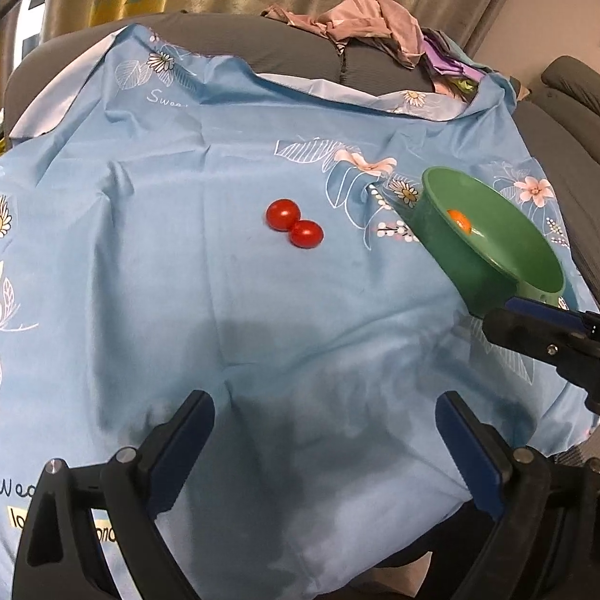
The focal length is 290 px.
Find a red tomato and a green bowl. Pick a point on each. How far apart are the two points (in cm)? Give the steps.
Red tomato: pixel (283, 213), depth ~ 25.3 cm
Green bowl: pixel (496, 263), depth ~ 21.0 cm
Gap in the image plane ~ 18.5 cm
Depth gap = 25.3 - 21.0 = 4.3 cm
Distance = sqrt(gap in the image plane**2 + depth gap**2) = sqrt(18.5**2 + 4.3**2) = 19.0 cm
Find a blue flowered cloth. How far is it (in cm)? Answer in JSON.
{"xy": [118, 274], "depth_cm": 18.6}
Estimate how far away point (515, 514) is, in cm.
4.5
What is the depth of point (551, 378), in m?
0.276
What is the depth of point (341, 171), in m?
0.321
